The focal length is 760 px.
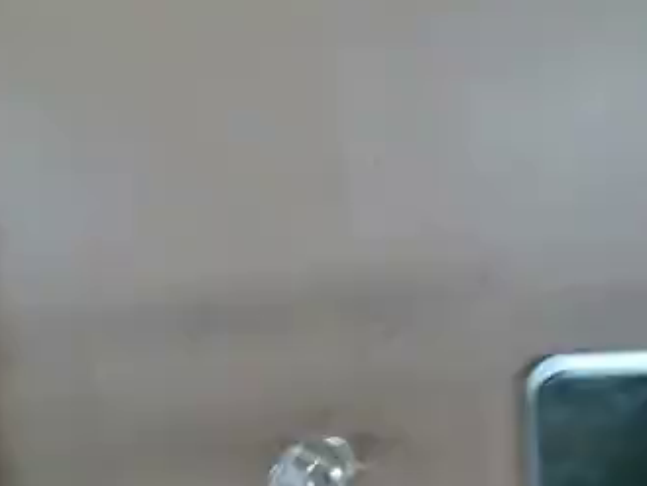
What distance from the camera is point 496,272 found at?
1.577 ft

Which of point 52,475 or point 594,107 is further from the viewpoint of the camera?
point 52,475

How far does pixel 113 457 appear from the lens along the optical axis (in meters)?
0.549

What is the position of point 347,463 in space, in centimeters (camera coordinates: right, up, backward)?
(1.6, -15.1, -50.9)

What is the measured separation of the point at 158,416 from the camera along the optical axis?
21.23 inches

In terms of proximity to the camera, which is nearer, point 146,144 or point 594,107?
point 594,107

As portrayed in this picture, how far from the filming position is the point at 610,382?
44.1 cm

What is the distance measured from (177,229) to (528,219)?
23.2 cm

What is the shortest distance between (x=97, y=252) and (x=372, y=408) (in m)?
0.222

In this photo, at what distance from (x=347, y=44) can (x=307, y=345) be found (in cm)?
19.5

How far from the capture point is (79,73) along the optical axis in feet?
1.759

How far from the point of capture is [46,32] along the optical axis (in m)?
0.540

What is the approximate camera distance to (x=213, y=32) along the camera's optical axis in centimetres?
51.3

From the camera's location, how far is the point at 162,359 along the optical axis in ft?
1.758

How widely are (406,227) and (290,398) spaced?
14.1 cm

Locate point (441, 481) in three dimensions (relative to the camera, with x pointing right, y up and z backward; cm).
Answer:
(7.9, -16.0, -49.6)

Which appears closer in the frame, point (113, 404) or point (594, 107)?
point (594, 107)

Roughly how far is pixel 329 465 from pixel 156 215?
0.209 metres

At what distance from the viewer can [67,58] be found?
53.7 cm

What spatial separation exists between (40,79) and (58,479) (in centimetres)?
29.1

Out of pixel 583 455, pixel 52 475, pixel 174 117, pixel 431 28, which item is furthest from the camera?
pixel 52 475

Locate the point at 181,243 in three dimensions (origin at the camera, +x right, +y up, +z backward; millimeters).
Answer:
(-97, -1, -527)

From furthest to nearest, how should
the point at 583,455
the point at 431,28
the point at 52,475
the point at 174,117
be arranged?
the point at 52,475, the point at 174,117, the point at 431,28, the point at 583,455
